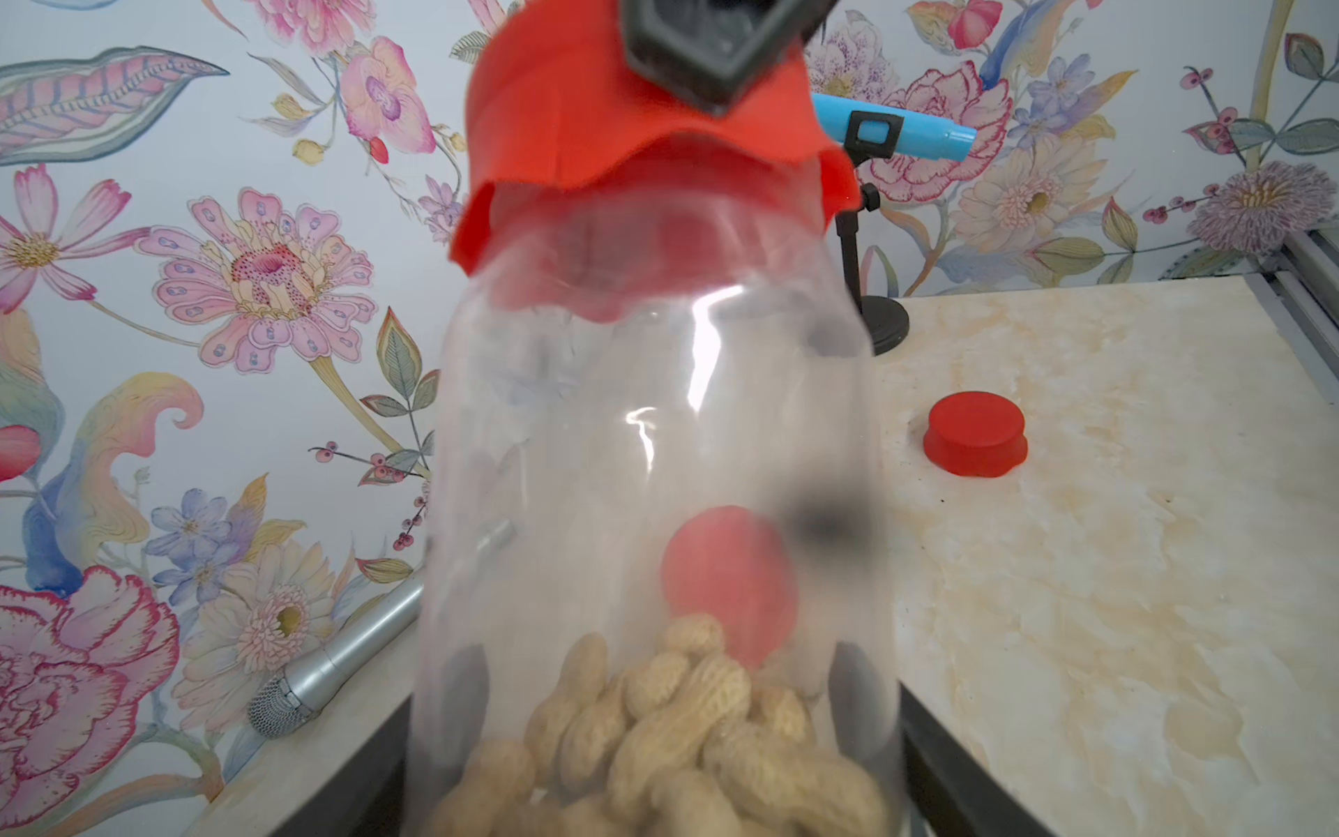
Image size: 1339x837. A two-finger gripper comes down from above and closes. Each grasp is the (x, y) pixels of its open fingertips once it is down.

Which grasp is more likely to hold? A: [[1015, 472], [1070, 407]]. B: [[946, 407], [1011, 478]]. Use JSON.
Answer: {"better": "B", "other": "slips"}

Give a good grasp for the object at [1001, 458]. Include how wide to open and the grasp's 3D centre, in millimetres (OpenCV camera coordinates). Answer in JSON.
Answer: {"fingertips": [[914, 446], [1031, 428]], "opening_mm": 89, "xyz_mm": [259, 24, 395]}

